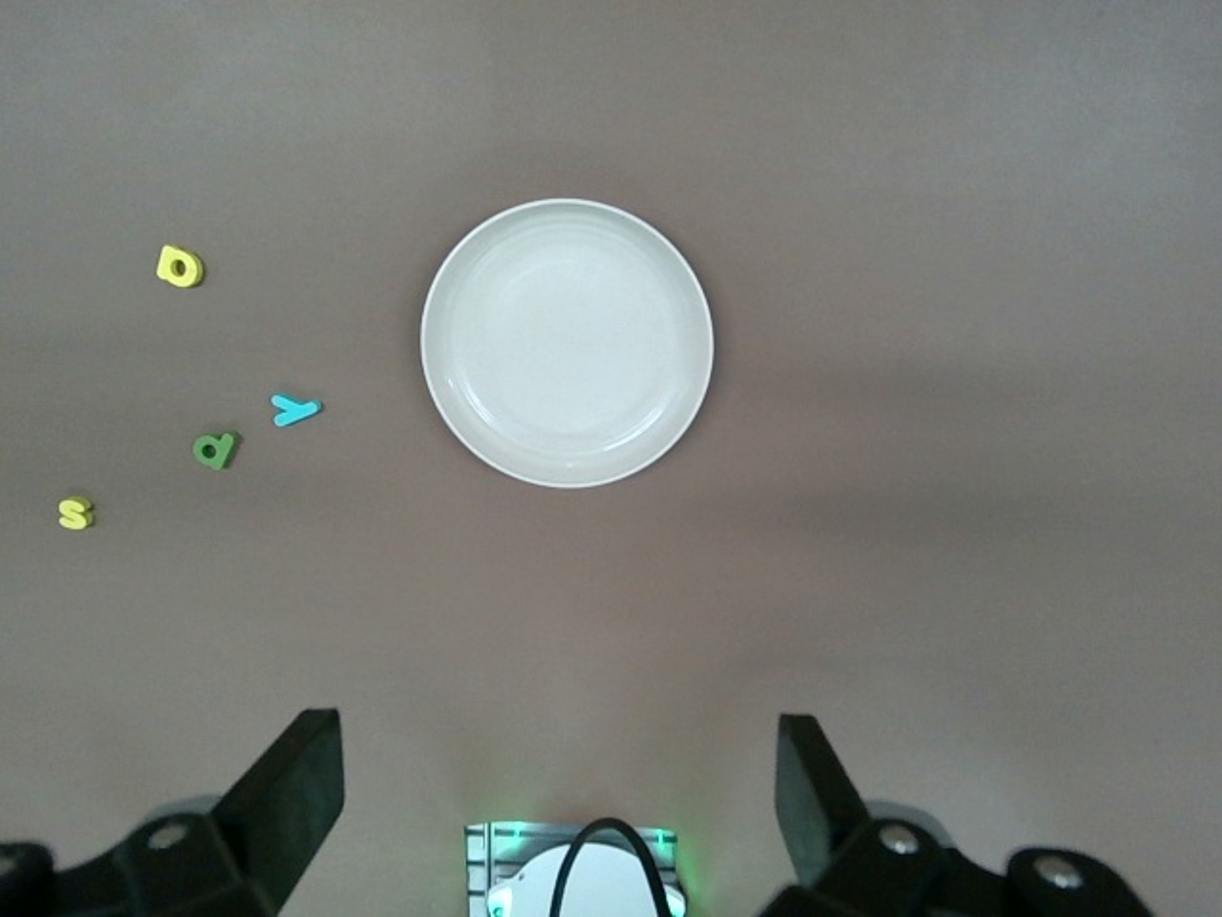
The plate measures 20 centimeters across.
